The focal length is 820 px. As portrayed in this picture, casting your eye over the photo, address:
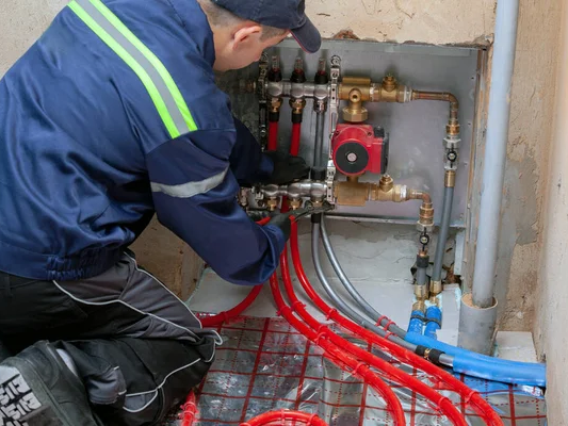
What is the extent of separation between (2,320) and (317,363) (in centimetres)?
75

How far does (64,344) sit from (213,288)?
0.76 metres

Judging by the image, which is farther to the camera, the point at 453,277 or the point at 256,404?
the point at 453,277

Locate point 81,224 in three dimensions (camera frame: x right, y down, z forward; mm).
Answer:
(-375, 21, 1515)

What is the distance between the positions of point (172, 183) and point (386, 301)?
0.95 metres

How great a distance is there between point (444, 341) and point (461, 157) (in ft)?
1.70

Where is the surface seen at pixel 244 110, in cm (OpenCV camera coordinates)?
(-11, -30, 234)

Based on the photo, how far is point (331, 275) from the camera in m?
2.41

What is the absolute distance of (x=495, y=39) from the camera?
1.75 m

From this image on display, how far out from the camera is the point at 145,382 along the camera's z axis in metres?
1.69

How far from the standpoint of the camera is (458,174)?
226cm

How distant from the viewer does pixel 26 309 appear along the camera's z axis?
1.57m

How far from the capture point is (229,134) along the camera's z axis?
62.0 inches

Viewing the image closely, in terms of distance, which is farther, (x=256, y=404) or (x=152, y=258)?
(x=152, y=258)

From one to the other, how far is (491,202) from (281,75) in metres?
0.73

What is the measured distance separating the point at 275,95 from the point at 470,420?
3.16 ft

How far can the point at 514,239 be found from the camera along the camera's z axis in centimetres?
202

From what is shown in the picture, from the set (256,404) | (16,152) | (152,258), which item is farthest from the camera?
(152,258)

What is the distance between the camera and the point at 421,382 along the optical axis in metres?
1.85

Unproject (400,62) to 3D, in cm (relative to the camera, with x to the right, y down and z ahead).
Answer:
(31, -41, 219)

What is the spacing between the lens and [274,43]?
1661 mm

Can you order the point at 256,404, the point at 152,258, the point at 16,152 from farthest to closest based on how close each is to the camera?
the point at 152,258, the point at 256,404, the point at 16,152
